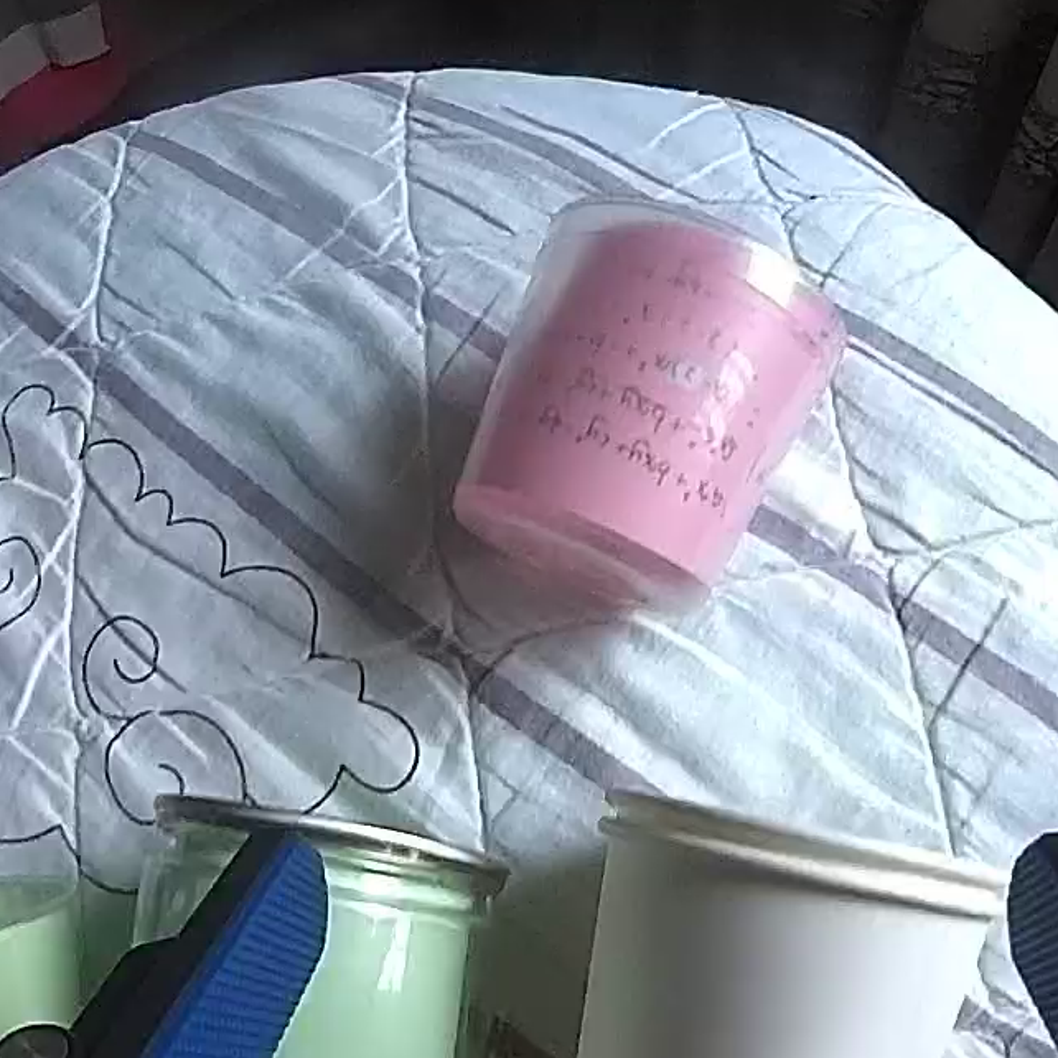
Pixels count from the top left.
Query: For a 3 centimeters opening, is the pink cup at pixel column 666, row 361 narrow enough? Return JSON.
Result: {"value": false}
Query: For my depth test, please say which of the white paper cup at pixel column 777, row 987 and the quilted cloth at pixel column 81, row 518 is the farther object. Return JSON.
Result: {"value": "quilted cloth"}
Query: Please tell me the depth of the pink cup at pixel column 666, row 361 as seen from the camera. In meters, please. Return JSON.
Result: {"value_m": 0.186}
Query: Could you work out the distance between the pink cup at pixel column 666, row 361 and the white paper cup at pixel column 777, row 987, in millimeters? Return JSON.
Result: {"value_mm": 111}
